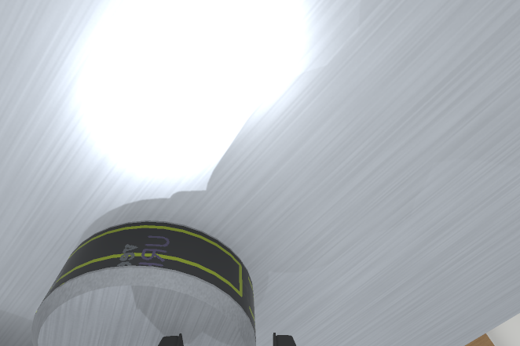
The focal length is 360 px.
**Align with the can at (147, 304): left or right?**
Left.

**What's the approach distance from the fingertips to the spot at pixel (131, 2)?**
About 3.9 cm.

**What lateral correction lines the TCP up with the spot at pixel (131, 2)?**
2.7 cm to the left.

